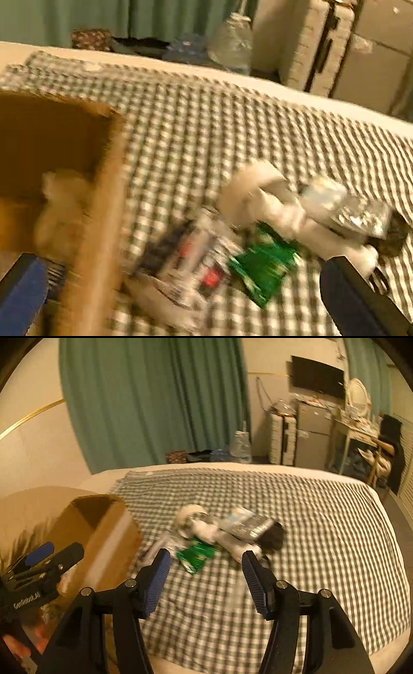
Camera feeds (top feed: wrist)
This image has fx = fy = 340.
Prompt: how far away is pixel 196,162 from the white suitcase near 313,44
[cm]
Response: Approximately 147.9 cm.

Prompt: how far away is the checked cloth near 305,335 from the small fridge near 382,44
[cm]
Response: Approximately 176.7 cm.

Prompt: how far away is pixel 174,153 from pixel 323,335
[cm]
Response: Approximately 29.8 cm.

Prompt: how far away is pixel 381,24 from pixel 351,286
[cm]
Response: Approximately 187.4 cm.

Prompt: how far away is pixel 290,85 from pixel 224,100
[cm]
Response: Approximately 139.4 cm.

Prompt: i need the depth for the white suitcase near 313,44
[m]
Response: Roughly 1.644 m.

